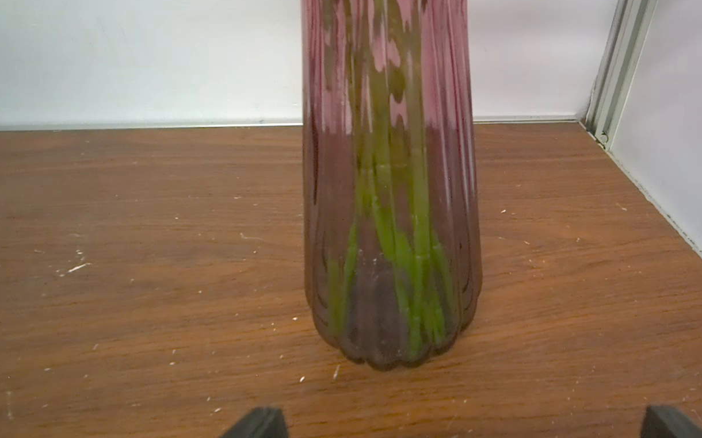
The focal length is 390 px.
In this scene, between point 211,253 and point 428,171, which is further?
point 211,253

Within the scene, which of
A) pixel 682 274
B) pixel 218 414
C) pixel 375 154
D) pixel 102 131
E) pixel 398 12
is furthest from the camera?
pixel 102 131

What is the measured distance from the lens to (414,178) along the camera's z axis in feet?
0.529

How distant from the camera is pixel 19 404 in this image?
24.6cm

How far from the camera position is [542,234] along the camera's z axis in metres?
0.301

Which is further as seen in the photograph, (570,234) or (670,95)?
(670,95)

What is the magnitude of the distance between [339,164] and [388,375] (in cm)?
12.2

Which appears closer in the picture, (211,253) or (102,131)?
(211,253)

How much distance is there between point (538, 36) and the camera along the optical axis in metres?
0.406

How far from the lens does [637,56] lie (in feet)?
1.260

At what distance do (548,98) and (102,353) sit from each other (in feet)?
1.568

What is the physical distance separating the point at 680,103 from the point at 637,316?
0.798 ft

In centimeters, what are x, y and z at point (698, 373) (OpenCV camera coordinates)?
(20.6, 8.7, 19.2)

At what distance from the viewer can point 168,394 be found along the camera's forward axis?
0.236m

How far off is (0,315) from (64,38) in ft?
0.919

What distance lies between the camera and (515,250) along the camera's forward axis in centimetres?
28.9

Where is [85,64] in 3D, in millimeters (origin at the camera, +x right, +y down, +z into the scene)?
(-262, -149, 469)

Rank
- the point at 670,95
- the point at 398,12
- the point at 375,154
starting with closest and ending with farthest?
1. the point at 398,12
2. the point at 375,154
3. the point at 670,95

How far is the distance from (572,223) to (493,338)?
14.8 cm

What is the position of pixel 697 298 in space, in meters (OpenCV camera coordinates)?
(0.248, 0.055, 0.231)

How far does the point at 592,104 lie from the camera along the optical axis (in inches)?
17.27

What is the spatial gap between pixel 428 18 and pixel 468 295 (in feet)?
0.454

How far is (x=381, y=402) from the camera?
212mm
